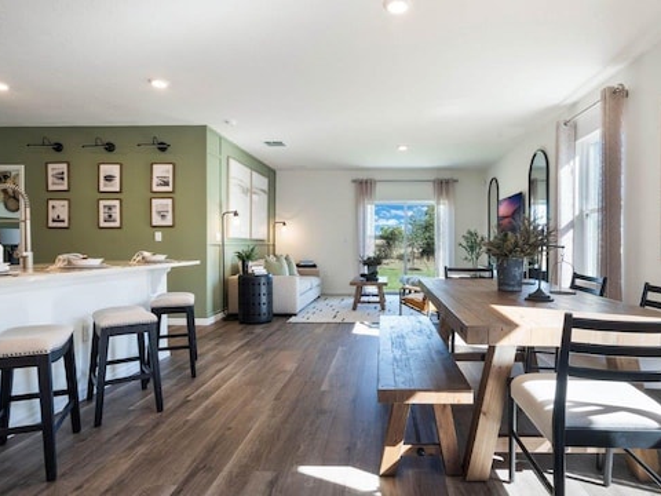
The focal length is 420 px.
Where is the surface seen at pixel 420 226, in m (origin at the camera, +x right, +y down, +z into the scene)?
(1.89, -0.44, 8.55)

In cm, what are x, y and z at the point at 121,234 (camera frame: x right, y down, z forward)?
(-272, -17, 581)

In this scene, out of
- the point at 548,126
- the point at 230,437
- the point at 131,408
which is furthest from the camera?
the point at 548,126

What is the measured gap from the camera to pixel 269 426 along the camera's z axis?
2.51 m

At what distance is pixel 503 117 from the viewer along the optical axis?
4.81 meters

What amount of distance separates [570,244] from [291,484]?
12.3ft

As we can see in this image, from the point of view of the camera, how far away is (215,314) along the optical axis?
594cm

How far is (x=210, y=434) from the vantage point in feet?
8.01

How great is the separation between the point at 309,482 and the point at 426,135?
191 inches

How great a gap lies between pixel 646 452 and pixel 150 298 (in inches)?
146

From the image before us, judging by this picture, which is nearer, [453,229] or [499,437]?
[499,437]

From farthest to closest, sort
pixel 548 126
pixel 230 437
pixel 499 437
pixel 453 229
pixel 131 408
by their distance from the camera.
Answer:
pixel 453 229 → pixel 548 126 → pixel 131 408 → pixel 230 437 → pixel 499 437

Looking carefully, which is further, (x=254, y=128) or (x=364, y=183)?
(x=364, y=183)

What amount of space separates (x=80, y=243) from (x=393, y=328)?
477 cm

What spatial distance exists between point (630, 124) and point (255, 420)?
358 centimetres

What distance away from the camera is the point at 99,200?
5.82 metres

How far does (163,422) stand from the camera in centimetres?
264

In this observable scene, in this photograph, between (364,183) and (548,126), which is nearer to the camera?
(548,126)

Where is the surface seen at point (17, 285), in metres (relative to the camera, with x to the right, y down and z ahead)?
(-1.74, 0.21, 2.52)

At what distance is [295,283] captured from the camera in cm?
632

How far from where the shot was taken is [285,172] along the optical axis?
8810 millimetres

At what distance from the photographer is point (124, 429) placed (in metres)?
2.56

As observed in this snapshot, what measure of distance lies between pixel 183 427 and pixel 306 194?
659cm
